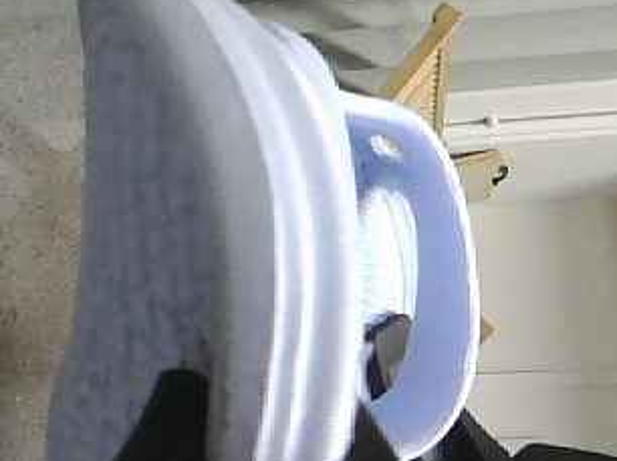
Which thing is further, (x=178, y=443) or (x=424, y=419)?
(x=424, y=419)

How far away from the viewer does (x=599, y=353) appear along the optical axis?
1794mm

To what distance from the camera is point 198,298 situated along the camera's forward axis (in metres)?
0.11

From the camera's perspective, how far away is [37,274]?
1.763 ft

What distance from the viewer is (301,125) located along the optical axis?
110mm

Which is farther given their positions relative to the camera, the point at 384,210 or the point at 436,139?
the point at 384,210

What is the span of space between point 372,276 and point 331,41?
83.9cm

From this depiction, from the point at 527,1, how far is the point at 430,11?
0.325ft

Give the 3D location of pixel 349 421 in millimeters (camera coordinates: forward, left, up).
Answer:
(100, -4, -19)

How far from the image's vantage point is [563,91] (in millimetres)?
1283

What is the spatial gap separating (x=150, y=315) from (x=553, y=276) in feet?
5.77

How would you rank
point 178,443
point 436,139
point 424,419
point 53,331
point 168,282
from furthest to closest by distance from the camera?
point 53,331 → point 424,419 → point 436,139 → point 168,282 → point 178,443

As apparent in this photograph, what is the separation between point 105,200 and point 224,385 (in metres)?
0.05

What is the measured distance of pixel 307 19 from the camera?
42.02 inches

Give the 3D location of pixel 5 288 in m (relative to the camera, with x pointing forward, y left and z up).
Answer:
(0.493, 0.152, -0.029)

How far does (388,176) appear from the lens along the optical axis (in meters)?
0.29

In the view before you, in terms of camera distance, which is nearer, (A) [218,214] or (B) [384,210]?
(A) [218,214]

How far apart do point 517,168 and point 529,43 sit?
0.47 meters

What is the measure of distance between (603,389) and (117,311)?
5.795 feet

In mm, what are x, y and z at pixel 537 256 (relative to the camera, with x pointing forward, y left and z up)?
(1831, -413, -46)

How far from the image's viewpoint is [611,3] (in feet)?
3.39

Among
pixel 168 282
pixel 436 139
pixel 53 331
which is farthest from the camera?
pixel 53 331

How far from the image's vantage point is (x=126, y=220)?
0.13 meters
